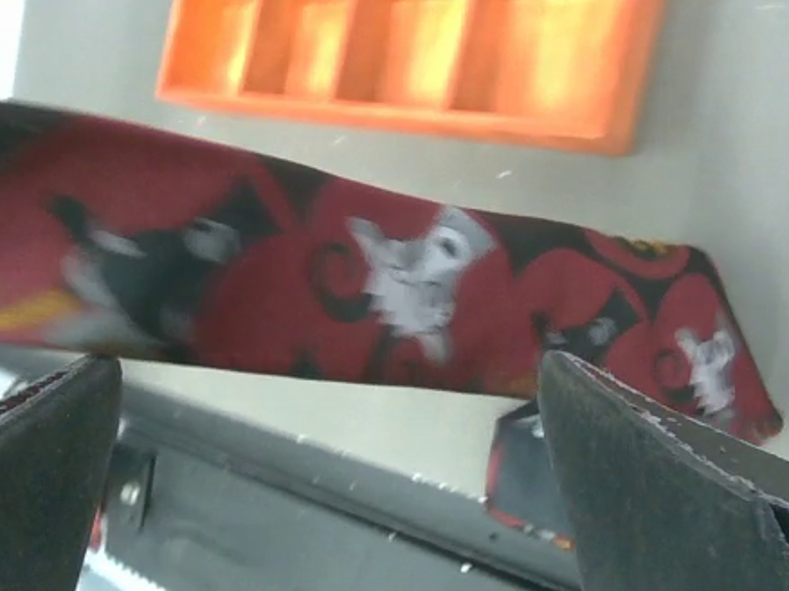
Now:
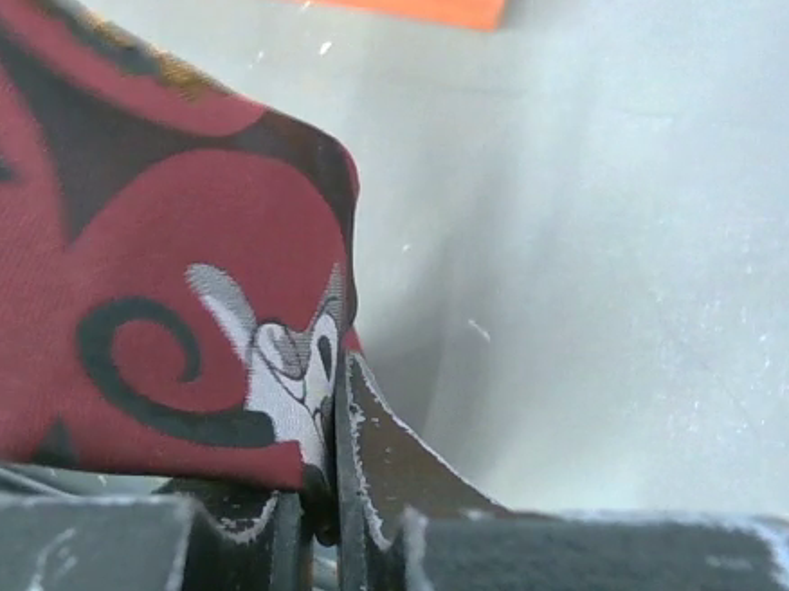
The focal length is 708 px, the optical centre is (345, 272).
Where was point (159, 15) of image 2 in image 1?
[392, 158]
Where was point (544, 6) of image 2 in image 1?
[664, 137]
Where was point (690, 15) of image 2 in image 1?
[773, 137]
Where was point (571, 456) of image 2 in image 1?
hidden
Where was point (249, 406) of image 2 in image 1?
moved
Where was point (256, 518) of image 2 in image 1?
on the gripper
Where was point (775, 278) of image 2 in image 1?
out of view
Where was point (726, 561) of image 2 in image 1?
on the gripper
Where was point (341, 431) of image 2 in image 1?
on the gripper
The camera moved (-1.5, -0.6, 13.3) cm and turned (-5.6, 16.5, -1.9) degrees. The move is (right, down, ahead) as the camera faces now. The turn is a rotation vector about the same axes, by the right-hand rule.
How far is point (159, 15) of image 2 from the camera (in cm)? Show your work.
Same point in image 1: (392, 158)
Lens distortion: small
With the camera's turn undone = (392, 158) rotated by (5.6, -16.5, 1.9) degrees = (189, 80)
Parallax in y = 80 - 15 = 65 px
Pixels from centre = 80 - 272 = -192 px
Depth = (focal length * move down - pixels from centre * move ahead) / parallax = (708 * (-0.6) - (-192) * 13.3) / 65 = (-424.8 - (-2553.6)) / 65 = 2128.8 / 65 = 32.8 cm
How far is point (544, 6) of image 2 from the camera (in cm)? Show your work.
Same point in image 1: (664, 137)
Lens distortion: small
With the camera's turn undone = (664, 137) rotated by (5.6, -16.5, 1.9) degrees = (451, 84)
Parallax in x = 451 - 544 = -93 px
Pixels from centre = 451 - 345 = 106 px
Depth = (focal length * move right - pixels from centre * move ahead) / parallax = (708 * (-1.5) - 106 * 13.3) / (-93) = (-1062 - 1409.8) / (-93) = -2471.8 / (-93) = 26.6 cm
